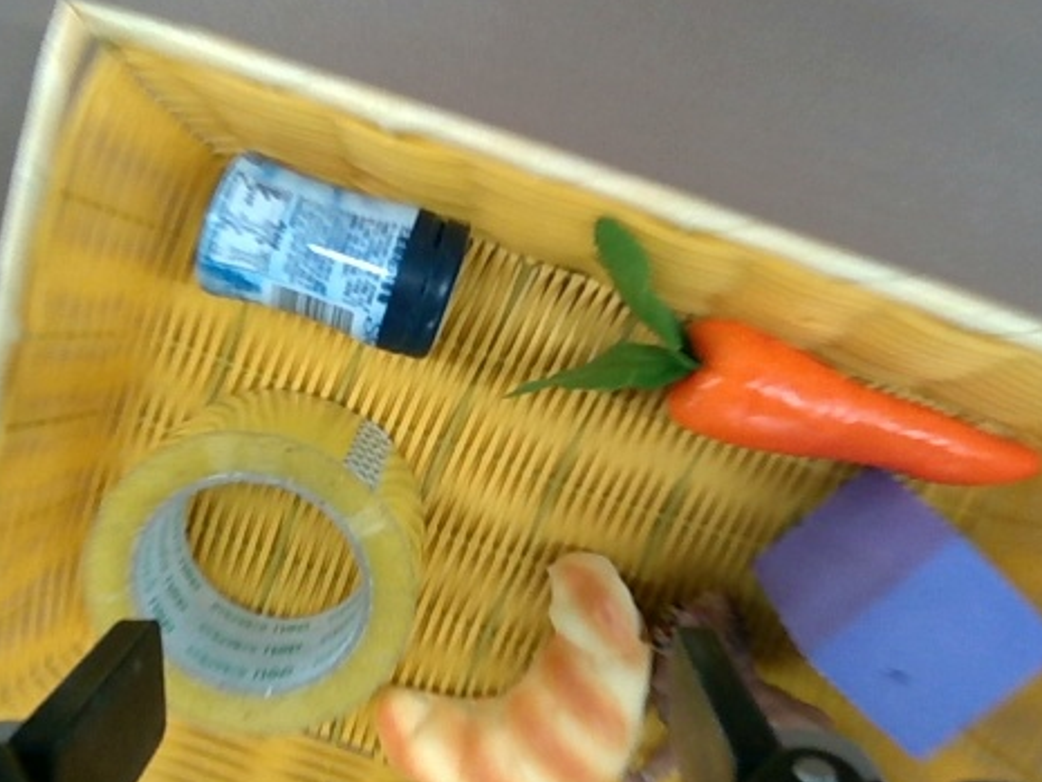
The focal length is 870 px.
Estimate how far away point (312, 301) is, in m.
0.275
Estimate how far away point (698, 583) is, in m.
0.341
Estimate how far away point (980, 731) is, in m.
0.317
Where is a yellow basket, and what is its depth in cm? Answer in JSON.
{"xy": [106, 343], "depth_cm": 31.1}
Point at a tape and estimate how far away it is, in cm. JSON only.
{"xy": [249, 673], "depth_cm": 31.1}
